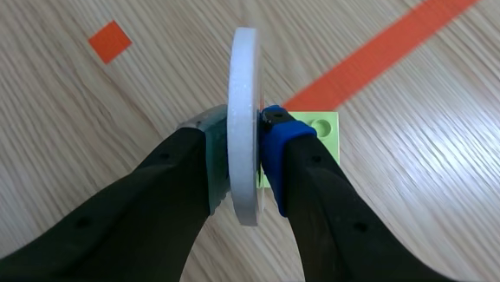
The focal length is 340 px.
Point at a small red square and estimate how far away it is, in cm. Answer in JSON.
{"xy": [110, 40], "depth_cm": 20.5}
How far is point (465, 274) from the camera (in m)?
0.18
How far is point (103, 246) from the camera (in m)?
0.06
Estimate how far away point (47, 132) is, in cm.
19.2
